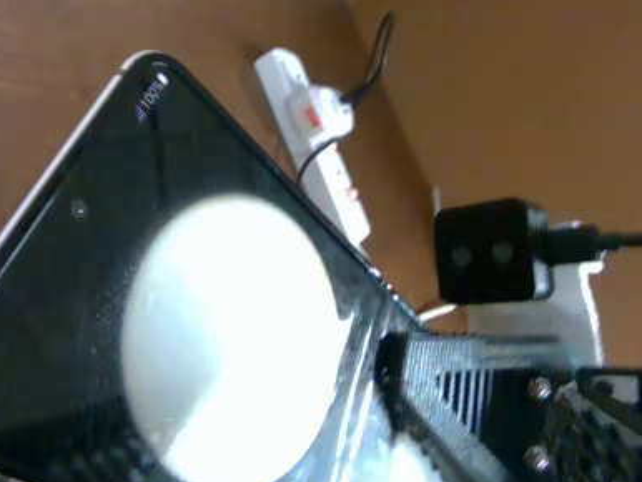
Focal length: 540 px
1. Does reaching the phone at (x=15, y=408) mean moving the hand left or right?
The answer is left.
